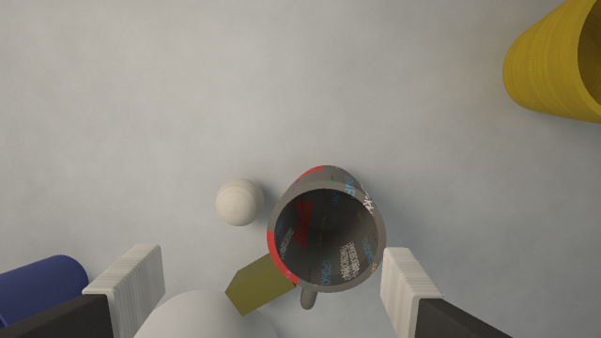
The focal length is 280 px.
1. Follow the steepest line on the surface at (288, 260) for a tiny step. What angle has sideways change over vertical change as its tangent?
1°.
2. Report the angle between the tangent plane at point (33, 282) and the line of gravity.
8°.
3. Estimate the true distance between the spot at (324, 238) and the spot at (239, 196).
78 millimeters.
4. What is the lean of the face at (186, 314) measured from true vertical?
4°.
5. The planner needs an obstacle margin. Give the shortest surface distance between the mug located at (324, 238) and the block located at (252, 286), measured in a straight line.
7 millimeters.
